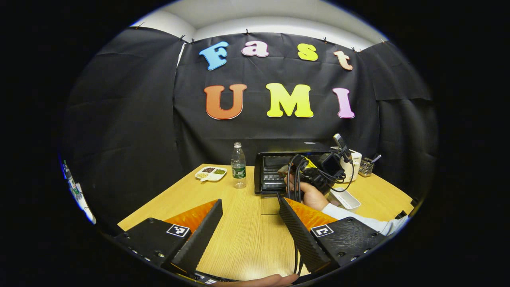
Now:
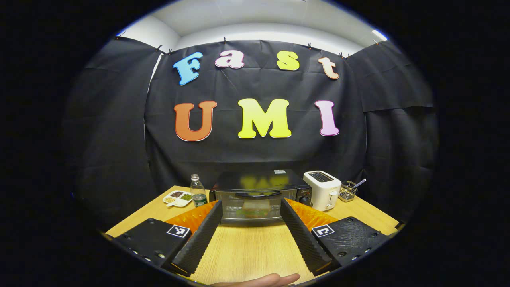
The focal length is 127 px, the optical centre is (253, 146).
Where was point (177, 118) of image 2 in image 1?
[208, 98]
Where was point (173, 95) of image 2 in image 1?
[202, 79]
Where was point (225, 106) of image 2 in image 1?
[254, 89]
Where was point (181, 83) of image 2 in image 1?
[209, 69]
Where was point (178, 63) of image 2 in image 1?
[204, 51]
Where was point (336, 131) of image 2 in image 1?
[352, 115]
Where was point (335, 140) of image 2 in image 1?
[351, 123]
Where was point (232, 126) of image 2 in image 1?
[260, 106]
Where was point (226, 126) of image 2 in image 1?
[255, 106]
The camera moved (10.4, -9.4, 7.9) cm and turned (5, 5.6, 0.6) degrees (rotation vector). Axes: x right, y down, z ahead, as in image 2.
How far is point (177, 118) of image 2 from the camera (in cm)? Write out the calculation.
Match in image 1: (208, 98)
Lens distortion: too large to triangulate
Depth by eye ≈ 73.3 cm
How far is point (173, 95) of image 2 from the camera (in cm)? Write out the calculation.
Match in image 1: (202, 79)
Lens distortion: too large to triangulate
Depth by eye ≈ 70.4 cm
